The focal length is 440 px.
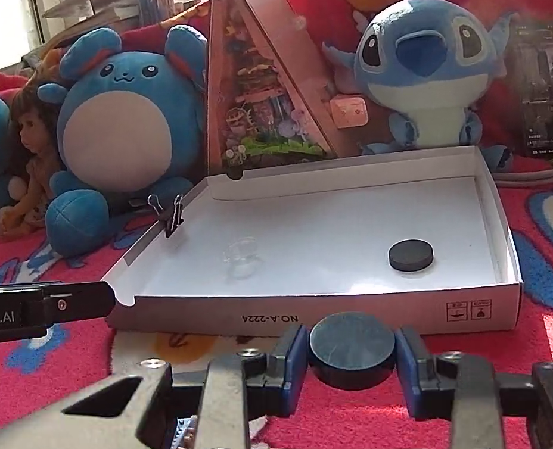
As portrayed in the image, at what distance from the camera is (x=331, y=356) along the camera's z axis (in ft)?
0.40

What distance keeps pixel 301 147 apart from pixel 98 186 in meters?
0.27

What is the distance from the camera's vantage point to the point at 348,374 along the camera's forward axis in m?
0.12

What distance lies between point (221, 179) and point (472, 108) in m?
0.30

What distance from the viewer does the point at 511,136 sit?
0.44m

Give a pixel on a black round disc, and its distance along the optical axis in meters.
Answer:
(353, 346), 0.122 meters

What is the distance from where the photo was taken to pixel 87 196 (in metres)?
0.48

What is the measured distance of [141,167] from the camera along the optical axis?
0.52 metres

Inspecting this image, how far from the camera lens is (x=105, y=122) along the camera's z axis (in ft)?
1.62

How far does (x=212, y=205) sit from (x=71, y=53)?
26.7 centimetres

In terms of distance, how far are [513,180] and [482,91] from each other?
0.316 ft

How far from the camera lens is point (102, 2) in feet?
2.14

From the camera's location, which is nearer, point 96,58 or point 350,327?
point 350,327

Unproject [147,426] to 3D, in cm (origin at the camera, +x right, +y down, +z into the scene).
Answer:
(-2.4, 3.5, 7.1)

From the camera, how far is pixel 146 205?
569 millimetres

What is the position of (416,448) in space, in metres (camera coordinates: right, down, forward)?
(0.063, 0.108, 0.185)

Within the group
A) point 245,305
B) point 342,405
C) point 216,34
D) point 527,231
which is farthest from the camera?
point 216,34

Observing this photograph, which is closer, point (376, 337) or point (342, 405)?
point (376, 337)
